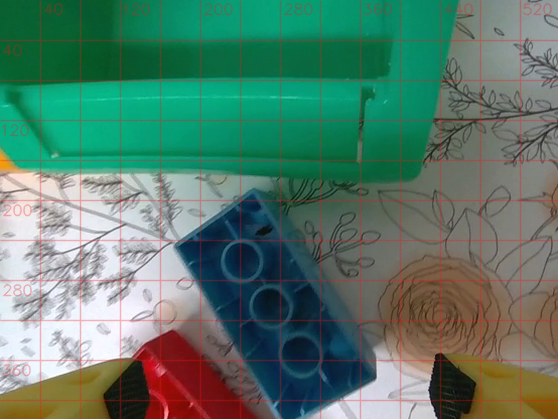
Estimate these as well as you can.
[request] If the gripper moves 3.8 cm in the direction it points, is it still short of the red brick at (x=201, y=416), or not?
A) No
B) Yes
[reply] A
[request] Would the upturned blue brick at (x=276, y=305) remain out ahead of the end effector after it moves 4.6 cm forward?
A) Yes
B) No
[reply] B
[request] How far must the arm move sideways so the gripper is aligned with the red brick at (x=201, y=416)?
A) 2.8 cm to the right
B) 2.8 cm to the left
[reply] B
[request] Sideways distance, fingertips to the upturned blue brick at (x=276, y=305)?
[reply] 0.3 cm to the left.
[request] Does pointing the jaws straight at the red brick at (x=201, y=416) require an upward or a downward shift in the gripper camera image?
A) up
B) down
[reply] B
